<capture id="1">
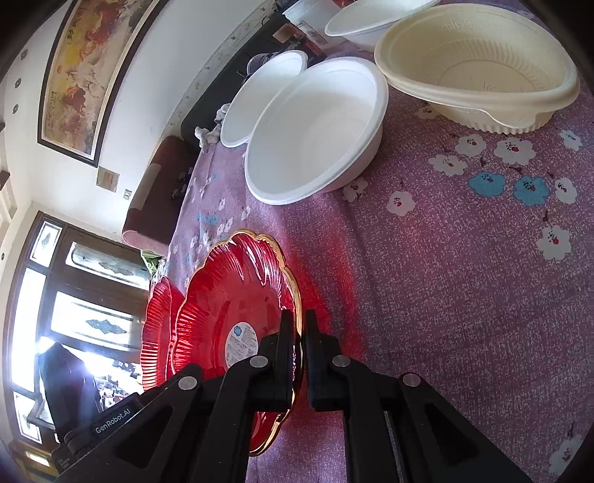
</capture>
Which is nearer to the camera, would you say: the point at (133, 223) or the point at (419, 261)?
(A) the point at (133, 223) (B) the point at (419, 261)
B
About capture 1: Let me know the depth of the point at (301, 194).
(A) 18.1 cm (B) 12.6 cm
B
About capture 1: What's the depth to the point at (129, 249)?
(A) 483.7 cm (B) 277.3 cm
B
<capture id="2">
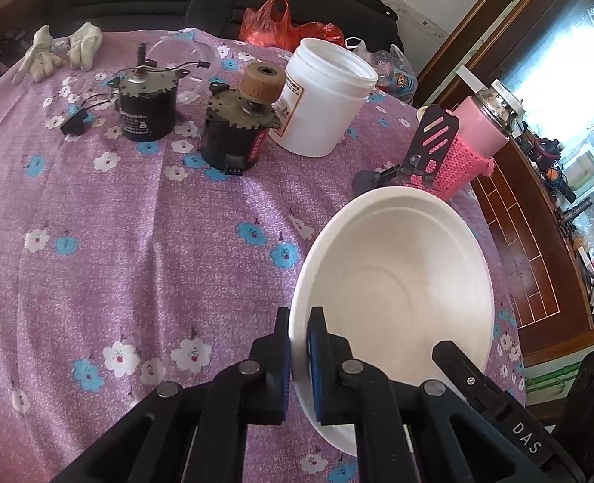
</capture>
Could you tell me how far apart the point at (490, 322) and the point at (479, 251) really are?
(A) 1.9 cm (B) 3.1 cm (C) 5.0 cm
C
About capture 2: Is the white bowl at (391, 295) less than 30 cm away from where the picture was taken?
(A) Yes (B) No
A
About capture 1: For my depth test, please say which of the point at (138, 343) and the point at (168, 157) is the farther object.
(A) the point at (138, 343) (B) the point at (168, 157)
A
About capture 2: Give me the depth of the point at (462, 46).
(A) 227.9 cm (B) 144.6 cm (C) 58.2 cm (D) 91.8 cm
D
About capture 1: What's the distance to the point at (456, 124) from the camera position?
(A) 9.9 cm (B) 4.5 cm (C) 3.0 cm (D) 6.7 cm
A
